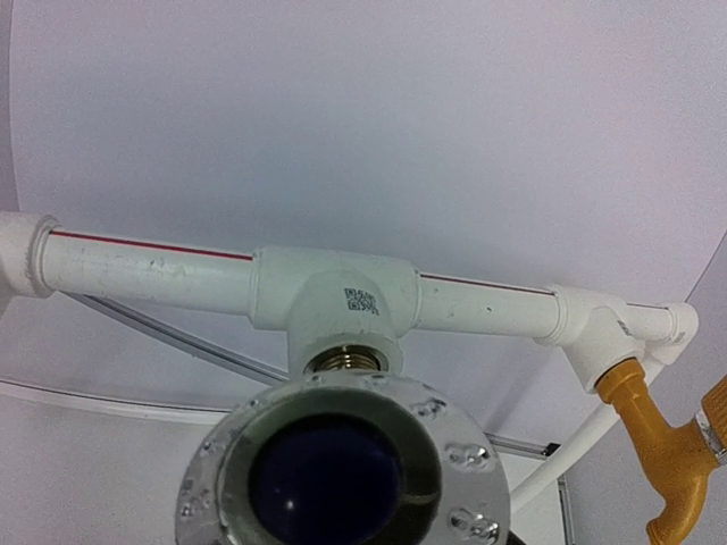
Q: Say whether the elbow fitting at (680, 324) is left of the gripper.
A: No
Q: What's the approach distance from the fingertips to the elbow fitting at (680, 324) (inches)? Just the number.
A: 4.4
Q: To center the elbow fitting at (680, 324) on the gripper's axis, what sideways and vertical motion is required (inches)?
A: right 9.2 and down 1.6
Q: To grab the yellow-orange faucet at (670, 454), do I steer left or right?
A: right
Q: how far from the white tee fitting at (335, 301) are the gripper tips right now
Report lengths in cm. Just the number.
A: 5.9
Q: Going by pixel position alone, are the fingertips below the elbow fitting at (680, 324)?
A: Yes
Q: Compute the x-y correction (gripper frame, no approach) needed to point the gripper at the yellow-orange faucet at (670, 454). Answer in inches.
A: right 5.6 and down 1.7
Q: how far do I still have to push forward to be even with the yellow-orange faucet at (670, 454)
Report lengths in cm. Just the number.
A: 1.3
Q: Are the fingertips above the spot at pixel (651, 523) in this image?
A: Yes
